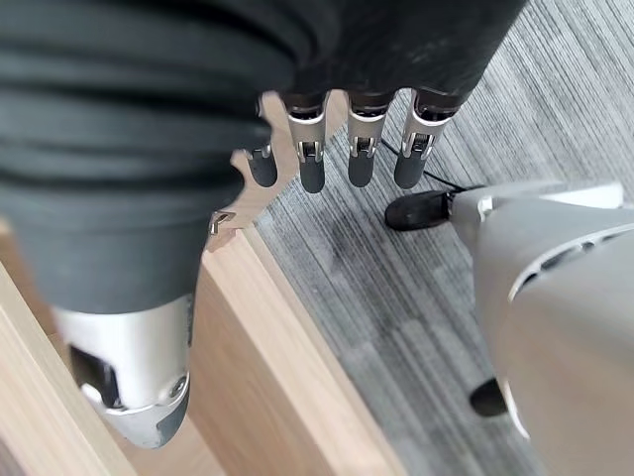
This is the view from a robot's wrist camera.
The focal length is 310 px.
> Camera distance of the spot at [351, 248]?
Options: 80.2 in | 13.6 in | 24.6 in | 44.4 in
24.6 in
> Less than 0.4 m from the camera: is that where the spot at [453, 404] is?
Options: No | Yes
No
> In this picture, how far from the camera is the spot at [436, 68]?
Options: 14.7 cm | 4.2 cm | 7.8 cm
7.8 cm
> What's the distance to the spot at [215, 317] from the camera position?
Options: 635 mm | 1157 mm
635 mm
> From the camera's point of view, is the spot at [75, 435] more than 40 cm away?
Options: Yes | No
No
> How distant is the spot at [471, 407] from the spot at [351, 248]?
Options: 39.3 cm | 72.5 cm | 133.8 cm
39.3 cm
